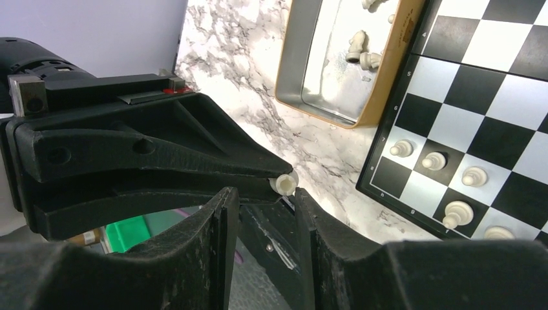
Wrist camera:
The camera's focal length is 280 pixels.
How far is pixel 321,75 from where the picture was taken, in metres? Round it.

0.33 m

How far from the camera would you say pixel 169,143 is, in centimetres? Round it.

14 cm

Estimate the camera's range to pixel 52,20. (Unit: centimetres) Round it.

48 cm

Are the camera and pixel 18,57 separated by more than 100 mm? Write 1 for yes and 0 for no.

1

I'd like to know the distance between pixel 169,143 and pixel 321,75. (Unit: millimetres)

236 mm

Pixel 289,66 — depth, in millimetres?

322 mm

